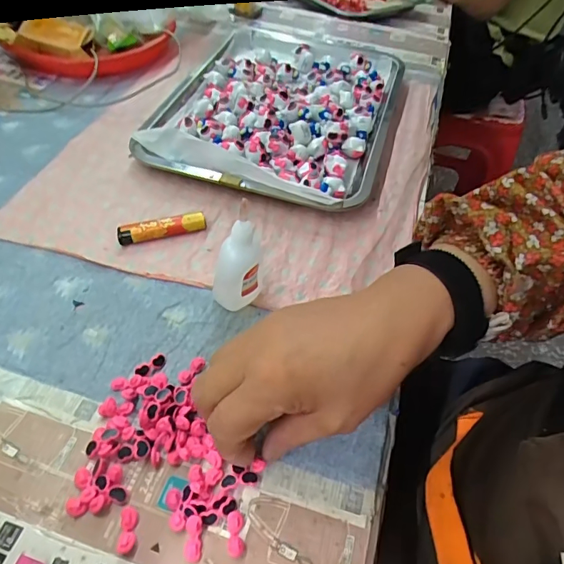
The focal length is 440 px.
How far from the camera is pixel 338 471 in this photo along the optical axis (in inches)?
11.58

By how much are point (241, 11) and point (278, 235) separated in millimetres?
523

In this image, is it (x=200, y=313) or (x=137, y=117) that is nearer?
(x=200, y=313)

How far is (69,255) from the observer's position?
1.296 ft

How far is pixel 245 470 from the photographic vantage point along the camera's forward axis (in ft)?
0.932

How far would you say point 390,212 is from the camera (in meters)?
0.453

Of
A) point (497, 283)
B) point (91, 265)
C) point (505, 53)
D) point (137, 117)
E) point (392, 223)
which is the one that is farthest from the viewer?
point (505, 53)

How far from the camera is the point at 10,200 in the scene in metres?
0.434

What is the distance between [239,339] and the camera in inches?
10.84

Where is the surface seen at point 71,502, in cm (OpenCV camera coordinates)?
(-12.9, 13.4, 26.9)

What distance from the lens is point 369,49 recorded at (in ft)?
1.917

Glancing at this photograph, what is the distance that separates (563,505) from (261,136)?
408 mm

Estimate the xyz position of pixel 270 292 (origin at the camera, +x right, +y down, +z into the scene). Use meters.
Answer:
(-0.010, 0.009, 0.386)

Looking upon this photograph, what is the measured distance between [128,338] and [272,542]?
7.09 inches

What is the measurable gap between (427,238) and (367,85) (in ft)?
0.986

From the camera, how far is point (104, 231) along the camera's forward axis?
414 mm

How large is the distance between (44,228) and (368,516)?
1.192ft

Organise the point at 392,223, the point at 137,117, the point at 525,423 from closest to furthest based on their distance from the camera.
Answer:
the point at 525,423 → the point at 392,223 → the point at 137,117

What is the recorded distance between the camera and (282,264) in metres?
0.405

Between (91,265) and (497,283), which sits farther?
(91,265)

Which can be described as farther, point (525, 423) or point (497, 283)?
point (525, 423)

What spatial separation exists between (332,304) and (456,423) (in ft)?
0.646

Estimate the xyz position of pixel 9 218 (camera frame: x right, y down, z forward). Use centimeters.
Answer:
(-25.9, -6.1, 42.0)
